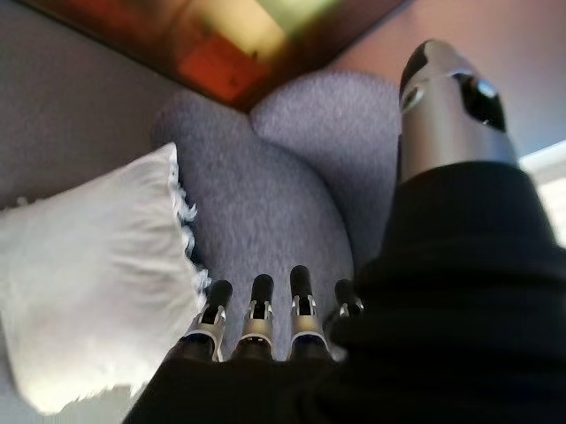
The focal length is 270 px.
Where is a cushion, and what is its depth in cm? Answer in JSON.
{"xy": [88, 273], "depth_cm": 38.8}
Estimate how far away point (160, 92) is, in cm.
101.0
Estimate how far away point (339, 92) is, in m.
0.659
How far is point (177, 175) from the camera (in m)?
0.504
